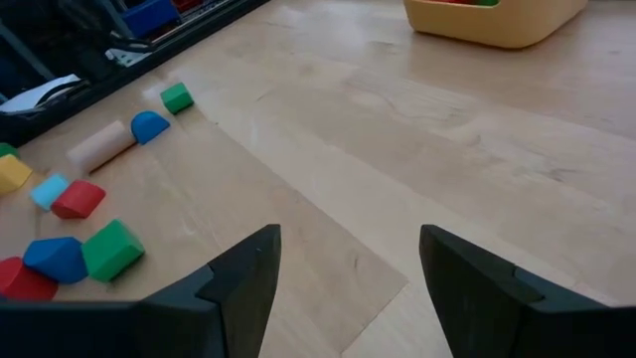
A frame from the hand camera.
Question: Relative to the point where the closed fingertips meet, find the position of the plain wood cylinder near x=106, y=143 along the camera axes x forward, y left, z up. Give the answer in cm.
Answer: [23.2, 23.6, 5.7]

